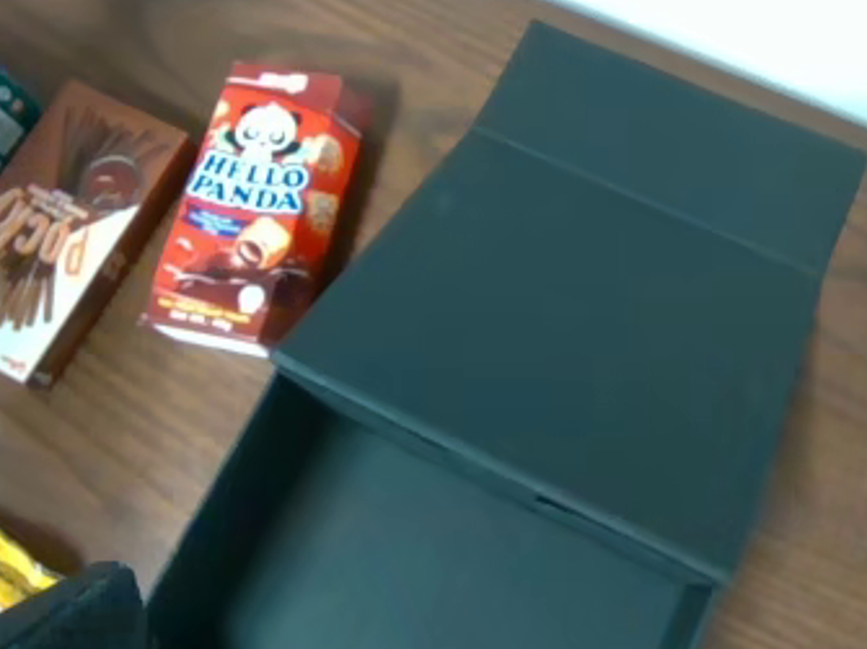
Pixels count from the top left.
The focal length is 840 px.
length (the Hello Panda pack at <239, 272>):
14 centimeters
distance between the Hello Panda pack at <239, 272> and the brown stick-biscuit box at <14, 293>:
12 centimeters
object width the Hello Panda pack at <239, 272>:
7 centimeters
